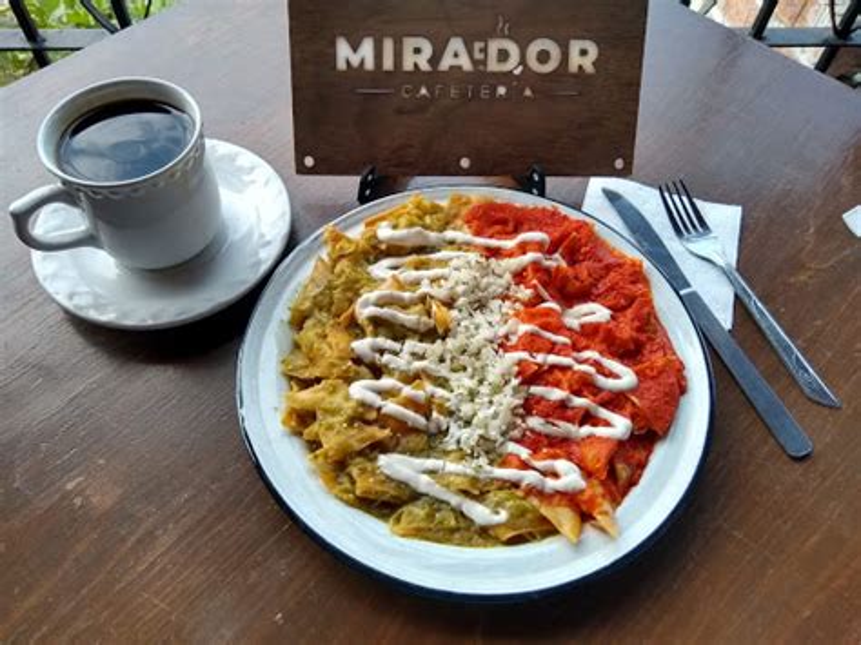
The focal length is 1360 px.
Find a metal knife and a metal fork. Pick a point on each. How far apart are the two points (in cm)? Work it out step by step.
Metal knife: pixel (716, 335), depth ≈ 76.6 cm
Metal fork: pixel (752, 304), depth ≈ 78.1 cm
Gap in the image plane ≈ 3.0 cm
Depth gap = 78.1 - 76.6 = 1.5 cm
Total distance = √(gap in the image plane² + depth gap²) = √(3.0² + 1.5²) = 3.4 cm
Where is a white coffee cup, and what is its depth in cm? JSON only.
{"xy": [128, 204], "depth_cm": 73.2}
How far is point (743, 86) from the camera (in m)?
0.91
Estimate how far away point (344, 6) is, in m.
0.79
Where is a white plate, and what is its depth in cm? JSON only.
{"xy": [445, 558], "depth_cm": 65.8}
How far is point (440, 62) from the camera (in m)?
0.80
